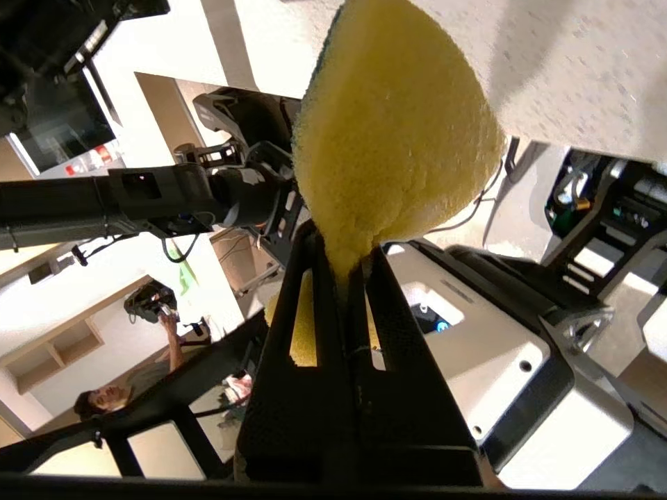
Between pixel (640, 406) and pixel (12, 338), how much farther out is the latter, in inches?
about 98.5 in

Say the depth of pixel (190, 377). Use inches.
about 12.3 in

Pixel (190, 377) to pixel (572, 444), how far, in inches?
about 13.5 in

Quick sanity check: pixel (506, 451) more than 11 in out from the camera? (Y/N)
Y

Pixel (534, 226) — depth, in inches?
about 44.8 in

